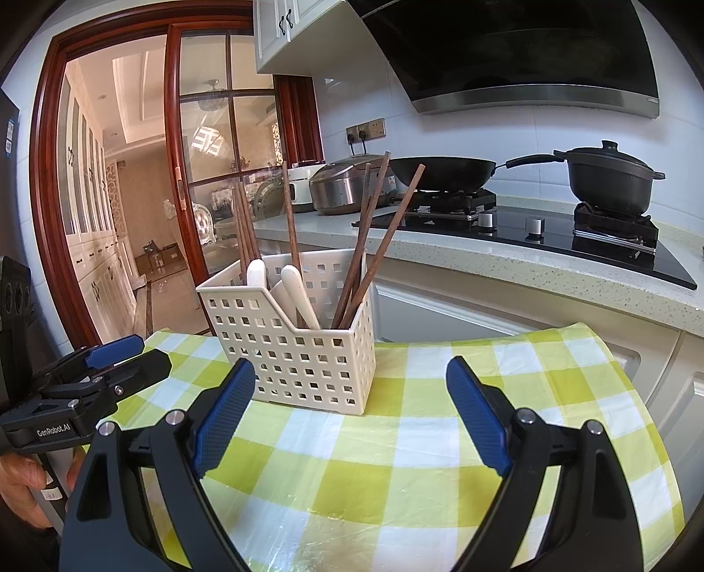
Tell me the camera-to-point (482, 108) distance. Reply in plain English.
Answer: From the viewpoint of this photo, point (482, 108) is 72.4 cm away.
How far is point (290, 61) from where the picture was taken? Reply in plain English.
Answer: The z-distance from the camera to point (290, 61) is 97.5 cm.
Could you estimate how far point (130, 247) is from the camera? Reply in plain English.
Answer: From where the picture was taken, point (130, 247) is about 376.1 cm away.
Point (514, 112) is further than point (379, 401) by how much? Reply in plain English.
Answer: The depth gap between point (379, 401) and the farther point (514, 112) is 38.0 cm.
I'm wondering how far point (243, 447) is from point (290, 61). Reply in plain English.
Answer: In the real scene, point (290, 61) and point (243, 447) are separated by 151.2 cm, point to point.
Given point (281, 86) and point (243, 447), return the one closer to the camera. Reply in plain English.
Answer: Between point (281, 86) and point (243, 447), the one that comes first in depth is point (243, 447).
